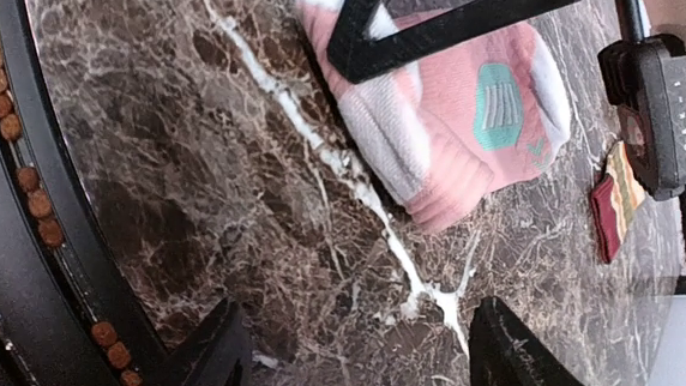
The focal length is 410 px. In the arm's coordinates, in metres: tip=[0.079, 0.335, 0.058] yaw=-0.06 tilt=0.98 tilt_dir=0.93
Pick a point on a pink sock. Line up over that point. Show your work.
Pink sock: at (470, 121)
Going straight down, the gripper lands at: (273, 321)
Gap right in the picture ≈ 0.088 m
Gap up in the picture ≈ 0.085 m
Picture right, in the arm's axes = (cos(yaw), sin(yaw)) = (cos(-0.06), sin(-0.06)) = (0.998, -0.060)
Picture up, in the arm's axes = (-sin(yaw), cos(yaw)) = (0.060, 0.998)
Move = gap right * picture right + gap up * picture up = 0.088 * (0.998, -0.060) + 0.085 * (0.060, 0.998) = (0.093, 0.080) m
New position = tip + move = (0.079, 0.335) + (0.093, 0.080) = (0.172, 0.415) m
Distance to move = sqrt(0.093^2 + 0.080^2) = 0.123 m
Lined up to begin with (within 0.02 m)? 0.123 >= 0.02, so no
